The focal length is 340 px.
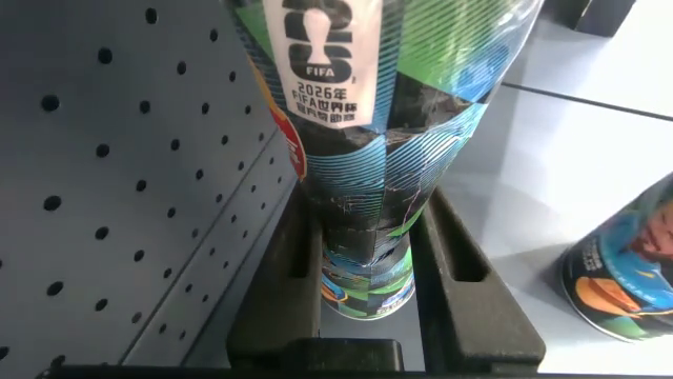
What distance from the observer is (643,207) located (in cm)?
16.1

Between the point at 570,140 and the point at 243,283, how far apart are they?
0.943ft

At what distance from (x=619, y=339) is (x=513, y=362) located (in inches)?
7.94

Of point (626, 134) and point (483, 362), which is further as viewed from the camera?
point (626, 134)

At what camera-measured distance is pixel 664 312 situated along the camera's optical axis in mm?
162

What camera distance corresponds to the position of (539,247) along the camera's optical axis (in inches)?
9.28

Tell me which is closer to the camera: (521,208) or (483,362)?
(483,362)

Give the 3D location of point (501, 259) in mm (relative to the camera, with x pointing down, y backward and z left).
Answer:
(44, -234, -114)

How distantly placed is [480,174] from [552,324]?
11.8cm

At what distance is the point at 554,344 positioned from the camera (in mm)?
202

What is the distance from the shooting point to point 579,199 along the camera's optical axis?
25.4 cm

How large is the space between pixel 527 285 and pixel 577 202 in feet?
0.27

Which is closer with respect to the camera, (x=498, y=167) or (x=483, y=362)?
(x=483, y=362)

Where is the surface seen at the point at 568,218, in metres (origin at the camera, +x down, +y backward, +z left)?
(0.017, -0.246, -0.170)

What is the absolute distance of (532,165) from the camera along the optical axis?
0.27 metres

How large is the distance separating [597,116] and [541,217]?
0.417ft

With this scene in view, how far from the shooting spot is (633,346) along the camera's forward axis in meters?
0.20

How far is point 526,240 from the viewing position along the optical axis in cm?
24.0

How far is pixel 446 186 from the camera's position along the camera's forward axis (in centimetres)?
26.9

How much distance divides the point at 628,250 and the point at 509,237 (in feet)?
0.26

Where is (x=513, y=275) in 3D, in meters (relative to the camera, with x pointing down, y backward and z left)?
(0.054, -0.227, -0.119)
